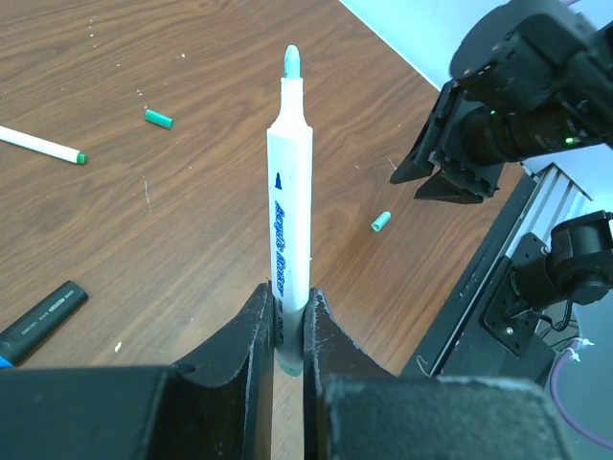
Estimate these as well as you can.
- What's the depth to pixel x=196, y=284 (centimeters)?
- 37.9 centimeters.
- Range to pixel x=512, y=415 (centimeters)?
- 3.2 centimeters.
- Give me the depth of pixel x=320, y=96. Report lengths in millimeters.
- 561 millimeters.
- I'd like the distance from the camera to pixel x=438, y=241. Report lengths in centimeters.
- 51.7 centimeters.
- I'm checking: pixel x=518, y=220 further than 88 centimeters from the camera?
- No.
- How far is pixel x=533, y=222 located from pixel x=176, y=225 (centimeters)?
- 54.6 centimeters.
